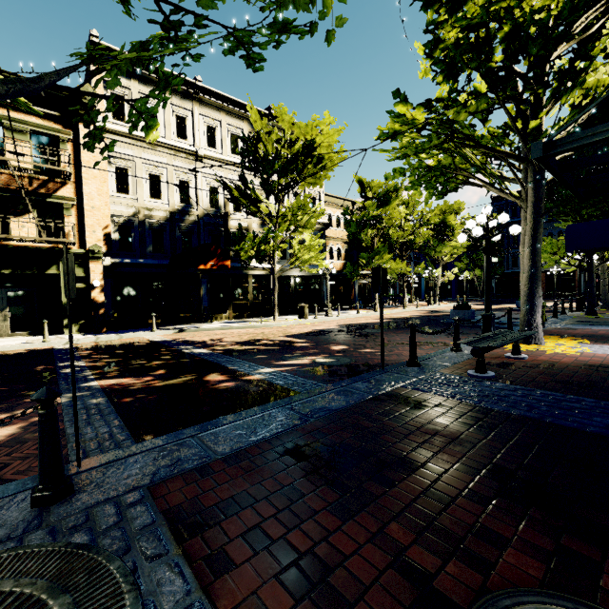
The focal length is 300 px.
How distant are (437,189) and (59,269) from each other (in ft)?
52.2

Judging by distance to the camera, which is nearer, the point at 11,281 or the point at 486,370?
the point at 486,370

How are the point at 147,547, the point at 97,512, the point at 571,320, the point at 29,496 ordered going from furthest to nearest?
the point at 571,320 → the point at 29,496 → the point at 97,512 → the point at 147,547

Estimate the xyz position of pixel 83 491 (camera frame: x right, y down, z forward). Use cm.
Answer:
(-181, 153, 249)

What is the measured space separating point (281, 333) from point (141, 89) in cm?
1530

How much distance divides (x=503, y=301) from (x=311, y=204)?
88.7ft

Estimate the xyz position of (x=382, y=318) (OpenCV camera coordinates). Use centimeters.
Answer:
(151, 27, 594)

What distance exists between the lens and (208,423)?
371 centimetres

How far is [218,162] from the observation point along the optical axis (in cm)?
1917

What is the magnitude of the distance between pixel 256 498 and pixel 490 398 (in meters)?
3.54

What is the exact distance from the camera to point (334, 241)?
2622cm

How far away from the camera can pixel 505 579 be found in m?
1.65

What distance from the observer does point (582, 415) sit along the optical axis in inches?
142

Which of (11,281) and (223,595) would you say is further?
(11,281)

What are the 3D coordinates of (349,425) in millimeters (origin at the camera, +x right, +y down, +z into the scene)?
(536, 1438, 3609)

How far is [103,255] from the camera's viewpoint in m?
15.3

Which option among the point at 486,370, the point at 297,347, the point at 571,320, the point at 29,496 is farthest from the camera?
the point at 571,320

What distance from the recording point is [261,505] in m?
2.28

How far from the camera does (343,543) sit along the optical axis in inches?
75.2

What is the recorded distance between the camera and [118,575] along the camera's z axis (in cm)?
171

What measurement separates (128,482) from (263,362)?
519 cm

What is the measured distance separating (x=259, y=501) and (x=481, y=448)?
218 centimetres

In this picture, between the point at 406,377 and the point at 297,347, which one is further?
the point at 297,347
